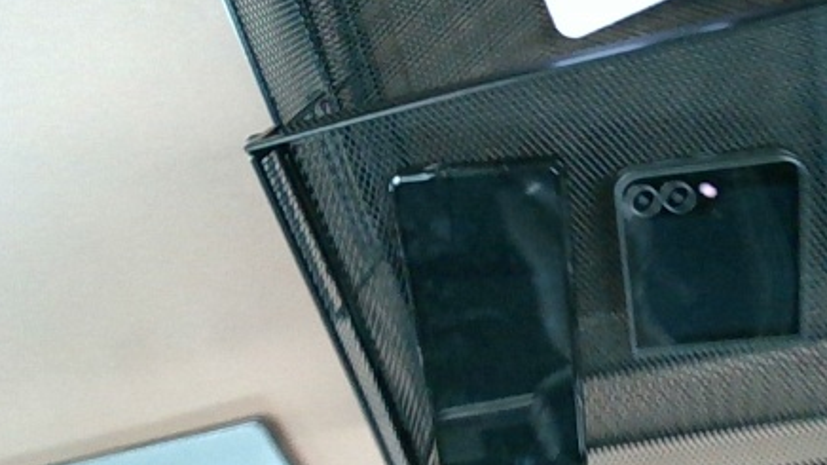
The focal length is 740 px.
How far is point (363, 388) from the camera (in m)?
0.332
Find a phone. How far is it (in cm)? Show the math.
Location: (482, 226)
Edge pixels: (416, 324), (571, 312)
Apparent span = sqrt((571 - 416)^2 + (324 - 312)^2) = 155 px
Real span ≈ 6.9 cm
Distance = focal length * real span / apparent span = 740 * 6.9 / 155 = 32.9 cm
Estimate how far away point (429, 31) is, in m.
0.402
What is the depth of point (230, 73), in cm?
42.3
